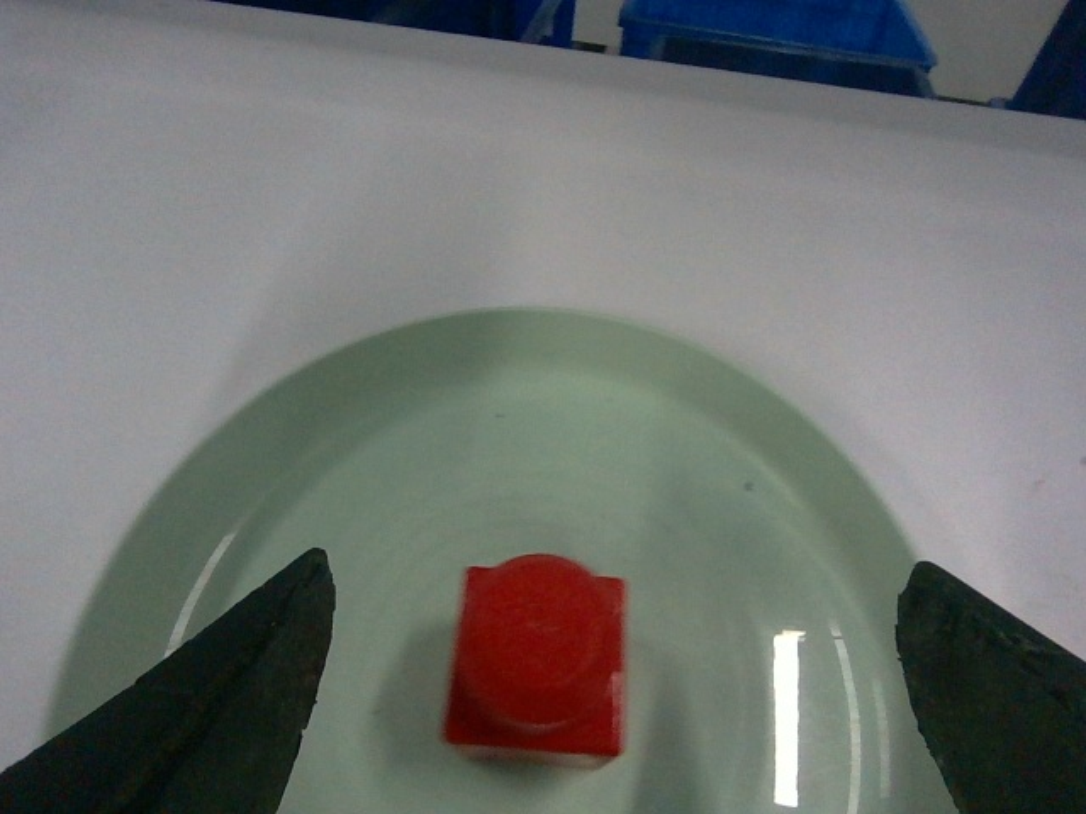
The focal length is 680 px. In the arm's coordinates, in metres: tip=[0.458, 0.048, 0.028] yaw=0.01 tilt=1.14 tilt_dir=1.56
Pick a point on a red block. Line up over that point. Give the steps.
Red block: pixel (535, 658)
Spot straight below the gripper: (612, 581)
Gap right in the image ≈ -0.011 m
Gap up in the image ≈ -0.013 m
Image right, in the arm's axes = (cos(yaw), sin(yaw)) = (cos(0.01), sin(0.01)) = (1.000, 0.010)
Image up, in the arm's axes = (-sin(yaw), cos(yaw)) = (-0.010, 1.000)
Move = gap right · image right + gap up · image up = -0.011 · (1.000, 0.010) + (-0.013) · (-0.010, 1.000) = (-0.011, -0.013) m
New position = tip + move = (0.458, 0.048) + (-0.011, -0.013) = (0.447, 0.035) m
Length of the move = √((-0.011)² + (-0.013)²) = 0.017 m
Lined up already (within 0.02 m)? 0.017 < 0.02, so yes
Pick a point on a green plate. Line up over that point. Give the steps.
Green plate: pixel (340, 473)
Spot straight below the gripper: (612, 581)
Gap right in the image ≈ -0.062 m
Gap up in the image ≈ 0.046 m
Image right, in the arm's axes = (cos(yaw), sin(yaw)) = (cos(0.01), sin(0.01)) = (1.000, 0.010)
Image up, in the arm's axes = (-sin(yaw), cos(yaw)) = (-0.010, 1.000)
Move = gap right · image right + gap up · image up = -0.062 · (1.000, 0.010) + 0.046 · (-0.010, 1.000) = (-0.062, 0.045) m
New position = tip + move = (0.458, 0.048) + (-0.062, 0.045) = (0.396, 0.093) m
Length of the move = √((-0.062)² + 0.045²) = 0.077 m
Lined up already (within 0.02 m)? 0.077 ≥ 0.02, so no
